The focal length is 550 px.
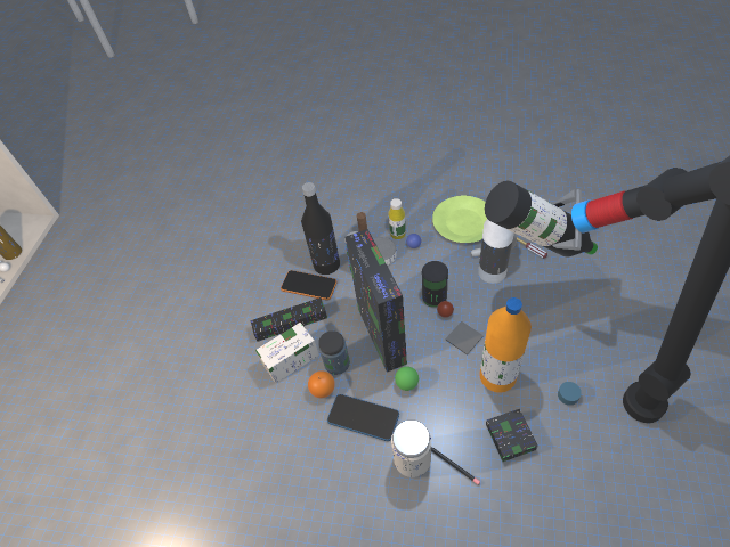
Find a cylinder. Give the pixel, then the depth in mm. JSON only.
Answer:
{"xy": [569, 393], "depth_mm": 1242}

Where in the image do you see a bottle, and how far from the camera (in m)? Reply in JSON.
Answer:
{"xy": [494, 252], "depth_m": 1.369}

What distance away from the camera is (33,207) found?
174.1 cm

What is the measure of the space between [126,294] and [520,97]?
1443 mm

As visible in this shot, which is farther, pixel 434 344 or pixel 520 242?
pixel 520 242

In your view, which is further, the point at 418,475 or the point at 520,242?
the point at 520,242

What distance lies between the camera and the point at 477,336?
54.10 inches

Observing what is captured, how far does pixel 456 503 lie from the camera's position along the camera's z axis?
114.9cm

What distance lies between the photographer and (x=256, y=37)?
2.322m

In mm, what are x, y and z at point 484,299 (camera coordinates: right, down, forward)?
(315, 68, 1445)

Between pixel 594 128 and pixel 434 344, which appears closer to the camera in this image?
pixel 434 344

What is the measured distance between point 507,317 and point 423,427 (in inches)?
11.02

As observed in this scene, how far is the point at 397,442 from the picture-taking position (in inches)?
43.34

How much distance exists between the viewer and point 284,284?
1.524 m

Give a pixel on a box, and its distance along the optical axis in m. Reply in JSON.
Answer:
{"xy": [288, 319], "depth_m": 1.419}

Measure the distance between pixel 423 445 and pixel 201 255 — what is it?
88.5cm

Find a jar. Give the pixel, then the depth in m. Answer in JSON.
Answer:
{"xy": [411, 448], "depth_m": 1.091}

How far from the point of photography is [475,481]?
1163mm

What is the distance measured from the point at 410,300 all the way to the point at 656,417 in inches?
25.17

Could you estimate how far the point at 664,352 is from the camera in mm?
1043

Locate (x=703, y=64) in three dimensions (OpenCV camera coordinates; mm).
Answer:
(1238, -766, 1966)
